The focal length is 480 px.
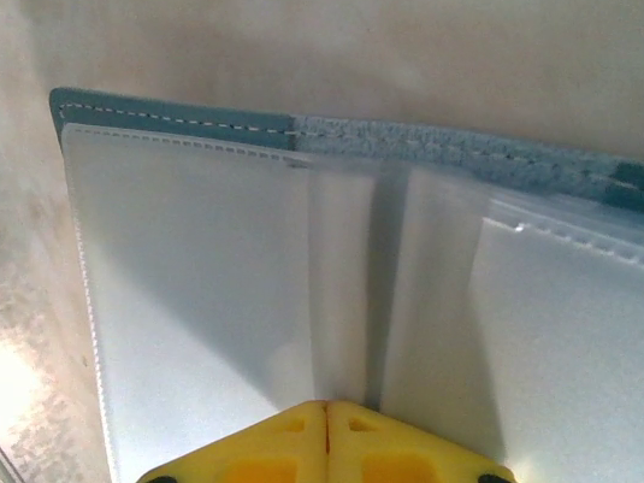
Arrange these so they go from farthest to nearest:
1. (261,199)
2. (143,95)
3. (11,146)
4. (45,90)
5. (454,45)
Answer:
(11,146) → (45,90) → (143,95) → (261,199) → (454,45)

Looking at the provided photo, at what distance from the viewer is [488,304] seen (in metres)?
0.06

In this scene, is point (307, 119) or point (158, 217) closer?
point (307, 119)

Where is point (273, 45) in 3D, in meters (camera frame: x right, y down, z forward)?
(-0.008, -0.034, 0.083)

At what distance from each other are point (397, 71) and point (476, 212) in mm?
24

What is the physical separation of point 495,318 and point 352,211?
0.090 feet

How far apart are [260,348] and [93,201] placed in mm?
57

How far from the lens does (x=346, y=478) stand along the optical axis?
2.48 inches

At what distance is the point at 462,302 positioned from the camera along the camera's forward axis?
2.65 inches

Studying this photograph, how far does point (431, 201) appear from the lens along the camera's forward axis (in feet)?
0.22

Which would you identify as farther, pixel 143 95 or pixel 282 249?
pixel 143 95

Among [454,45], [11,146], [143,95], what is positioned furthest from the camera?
[11,146]

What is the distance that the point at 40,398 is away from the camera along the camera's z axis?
0.933 ft

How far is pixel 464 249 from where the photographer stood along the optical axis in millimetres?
65

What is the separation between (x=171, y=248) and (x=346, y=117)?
5.1 cm

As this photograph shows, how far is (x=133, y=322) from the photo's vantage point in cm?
12.0

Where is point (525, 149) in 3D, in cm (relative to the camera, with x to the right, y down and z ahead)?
(2.5, -1.1, 5.9)

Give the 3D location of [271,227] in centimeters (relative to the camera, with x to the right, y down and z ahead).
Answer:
(-0.9, -0.3, 8.8)

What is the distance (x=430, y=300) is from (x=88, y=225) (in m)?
0.09

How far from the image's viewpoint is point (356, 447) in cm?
7.1

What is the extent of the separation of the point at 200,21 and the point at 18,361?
29.2 centimetres

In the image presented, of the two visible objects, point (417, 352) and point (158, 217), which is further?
point (158, 217)

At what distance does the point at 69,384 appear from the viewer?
23.3cm
